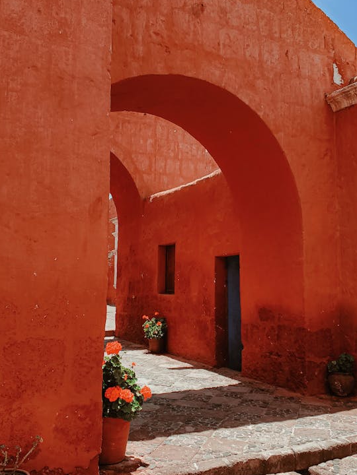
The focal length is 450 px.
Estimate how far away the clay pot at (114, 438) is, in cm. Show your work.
Opposite edges: (116, 418), (112, 465)
Real span ≈ 35.1 cm
Apparent span = √((116 − 112)² + (465 − 418)²) = 47 px
Distance = focal length × real span / apparent span = 450 × 35.1 / 47 = 336.1 cm
